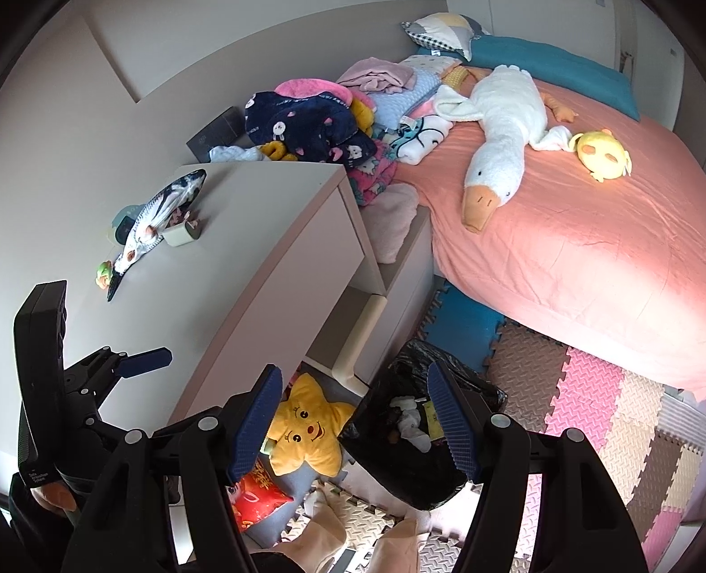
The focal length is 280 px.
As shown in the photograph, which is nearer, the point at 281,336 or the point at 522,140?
the point at 281,336

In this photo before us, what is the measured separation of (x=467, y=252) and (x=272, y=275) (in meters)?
0.58

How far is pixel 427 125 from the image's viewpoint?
27.33 inches

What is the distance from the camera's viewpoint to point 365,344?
21.73 inches

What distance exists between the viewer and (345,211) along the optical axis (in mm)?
365

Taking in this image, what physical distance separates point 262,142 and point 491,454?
72.6cm

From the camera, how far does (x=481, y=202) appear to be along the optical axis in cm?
54.8

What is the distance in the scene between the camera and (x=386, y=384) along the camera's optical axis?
73.2cm

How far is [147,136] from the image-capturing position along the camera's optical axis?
1.432ft

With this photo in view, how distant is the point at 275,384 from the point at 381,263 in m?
0.54

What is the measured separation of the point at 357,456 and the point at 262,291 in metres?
0.55

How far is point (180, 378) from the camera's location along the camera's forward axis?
223mm

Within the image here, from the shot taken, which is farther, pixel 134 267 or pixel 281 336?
pixel 134 267

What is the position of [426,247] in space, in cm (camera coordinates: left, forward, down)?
(-20.7, 75.2, -11.1)

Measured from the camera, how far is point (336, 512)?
0.67 m

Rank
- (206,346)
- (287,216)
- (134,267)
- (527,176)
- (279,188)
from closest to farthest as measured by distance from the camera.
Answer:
(206,346), (287,216), (279,188), (134,267), (527,176)

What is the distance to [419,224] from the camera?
2.162 feet

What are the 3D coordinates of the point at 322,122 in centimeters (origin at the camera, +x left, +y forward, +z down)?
(6.1, 48.7, -33.5)

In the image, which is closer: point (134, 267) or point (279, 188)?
point (279, 188)

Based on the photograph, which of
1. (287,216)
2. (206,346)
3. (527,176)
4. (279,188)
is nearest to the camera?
(206,346)

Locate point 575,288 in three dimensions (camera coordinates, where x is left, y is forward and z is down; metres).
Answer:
(-0.584, 0.551, -0.001)

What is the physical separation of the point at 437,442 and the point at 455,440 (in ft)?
2.53

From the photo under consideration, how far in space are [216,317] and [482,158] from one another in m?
0.63
